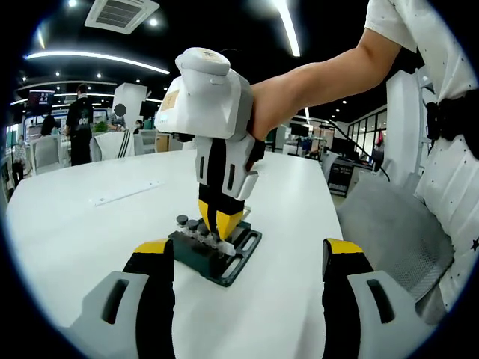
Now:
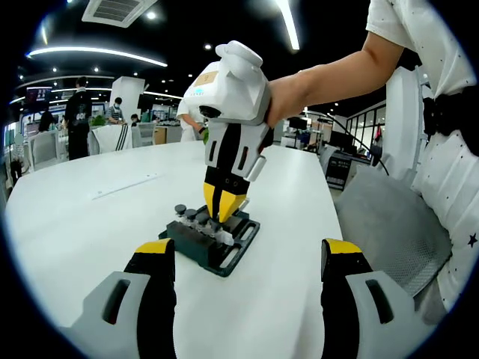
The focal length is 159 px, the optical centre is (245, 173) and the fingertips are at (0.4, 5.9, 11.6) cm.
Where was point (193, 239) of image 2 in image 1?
[195, 250]
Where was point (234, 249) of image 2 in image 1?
[236, 259]
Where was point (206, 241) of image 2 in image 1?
[207, 252]
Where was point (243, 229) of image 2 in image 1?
[245, 239]
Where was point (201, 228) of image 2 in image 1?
[203, 239]
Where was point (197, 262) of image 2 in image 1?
[198, 272]
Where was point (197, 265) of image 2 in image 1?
[198, 275]
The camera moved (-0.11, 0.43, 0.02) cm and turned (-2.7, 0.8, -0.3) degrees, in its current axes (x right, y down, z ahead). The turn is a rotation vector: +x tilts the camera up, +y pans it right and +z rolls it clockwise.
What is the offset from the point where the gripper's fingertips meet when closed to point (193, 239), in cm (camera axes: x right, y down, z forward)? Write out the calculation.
In image 1: (195, 250)
Lens distortion: too large to triangulate
Depth by eye: about 19.1 cm
Right of the camera: about -6.9 cm
Down from the camera: about 8.8 cm
Offset = (right, down, depth) - fingertips = (-6.9, 8.8, 19.1) - (0.4, 5.9, 11.6) = (-7.3, 2.9, 7.5) cm
Would closing now pinch that exact spot? no
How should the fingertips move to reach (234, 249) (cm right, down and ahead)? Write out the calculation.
In image 1: (236, 259)
Lens distortion: too large to triangulate
Depth by eye: about 24.0 cm
Right of the camera: about -1.7 cm
Down from the camera: about 12.5 cm
Offset = (right, down, depth) - fingertips = (-1.7, 12.5, 24.0) - (0.4, 5.9, 11.6) = (-2.1, 6.6, 12.4) cm
Would closing now pinch that exact spot? no
